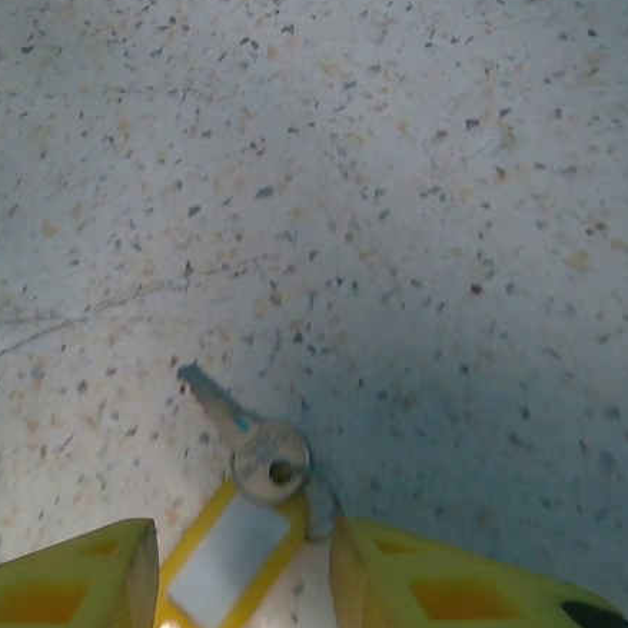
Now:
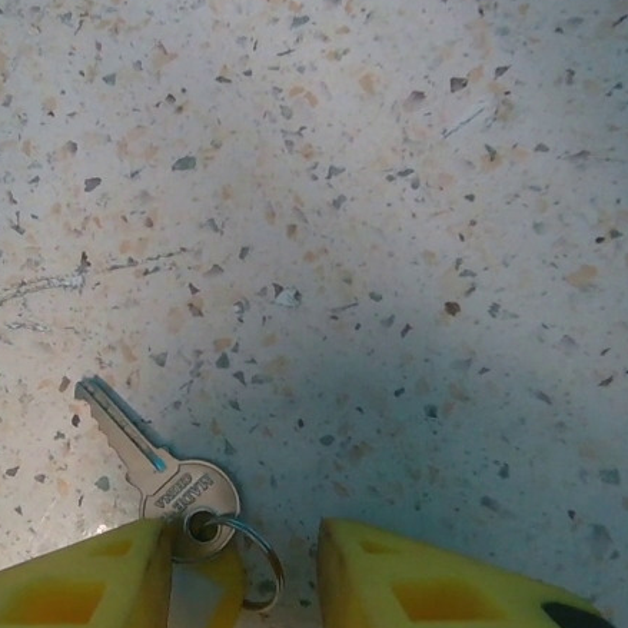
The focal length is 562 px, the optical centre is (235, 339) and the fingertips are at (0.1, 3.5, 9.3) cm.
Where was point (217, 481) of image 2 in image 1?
[291, 437]
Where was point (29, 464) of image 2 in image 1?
[145, 425]
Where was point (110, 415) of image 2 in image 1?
[204, 392]
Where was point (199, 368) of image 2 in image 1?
[279, 344]
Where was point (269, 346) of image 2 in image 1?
[334, 325]
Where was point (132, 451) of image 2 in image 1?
[222, 416]
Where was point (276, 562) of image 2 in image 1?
[337, 501]
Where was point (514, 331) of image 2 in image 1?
[526, 303]
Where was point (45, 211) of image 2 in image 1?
[157, 232]
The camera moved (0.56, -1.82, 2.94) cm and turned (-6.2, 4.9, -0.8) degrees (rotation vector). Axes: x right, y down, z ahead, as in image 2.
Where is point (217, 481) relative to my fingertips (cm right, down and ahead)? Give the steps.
In image 1: (291, 437)
Lens distortion: small
Without the rotation = (291, 437) rotated by (6.2, -4.9, 0.8) degrees = (241, 375)
Shift in y = 375 - 481 = -106 px
Pixels from centre = 375 - 339 = 36 px
Depth = (focal length * move down - pixels from centre * move ahead) / shift = (562 * (-1.82) - 36 * 2.94) / (-106) = (-1022.84 - 105.84) / (-106) = -1128.68 / (-106) = 10.6 cm
Right of the camera = (x - centre x) * depth / focal length = (217 - 235) * 10.6 / 562 = -0.3 cm
Down from the camera = (y - centre y) * depth / focal length = (481 - 339) * 10.6 / 562 = 2.7 cm
Offset = (right, down, depth) - fingertips = (-0.3, 2.7, 10.6) - (0.1, 3.5, 9.3) = (-0.4, -0.8, 1.3) cm
Between the fingers? no
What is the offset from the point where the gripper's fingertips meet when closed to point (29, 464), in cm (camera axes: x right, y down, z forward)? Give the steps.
In image 1: (145, 425)
Lens distortion: small
Without the rotation = (145, 425) rotated by (6.2, -4.9, 0.8) degrees = (95, 363)
Shift in y = 363 - 464 = -101 px
Pixels from centre = 363 - 339 = 24 px
Depth = (focal length * move down - pixels from centre * move ahead) / shift = (562 * (-1.82) - 24 * 2.94) / (-101) = (-1022.84 - 70.56) / (-101) = -1093.4 / (-101) = 10.8 cm
Right of the camera = (x - centre x) * depth / focal length = (29 - 235) * 10.8 / 562 = -4.0 cm
Down from the camera = (y - centre y) * depth / focal length = (464 - 339) * 10.8 / 562 = 2.4 cm
Offset = (right, down, depth) - fingertips = (-4.0, 2.4, 10.8) - (0.1, 3.5, 9.3) = (-4.1, -1.1, 1.5) cm
Between the fingers? no
